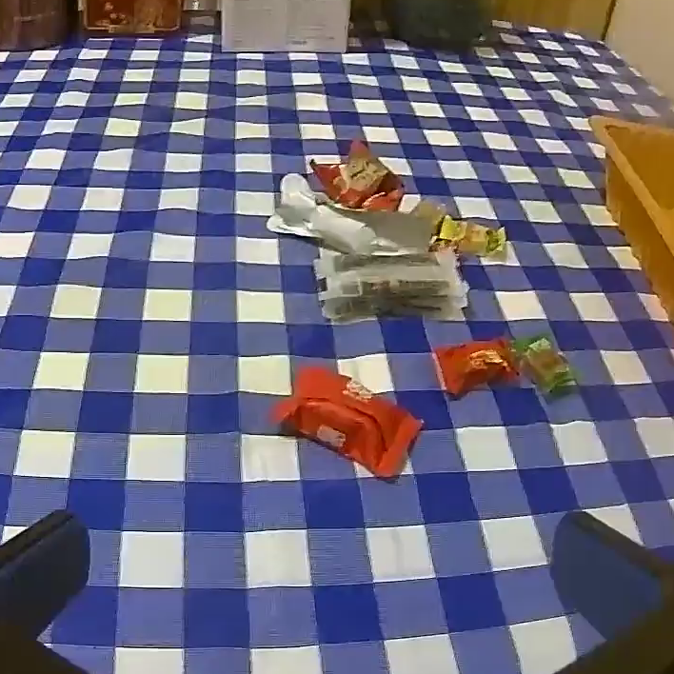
### Actual length of the red packet located at <332, 409>, please.
Roughly 6.3 cm at its longest.

### From this vantage point, how far off is the red packet located at <332, 409>?
34.0 cm or so.

### Looking at the red packet located at <332, 409>, how wide is it?
Probably around 3.4 cm.

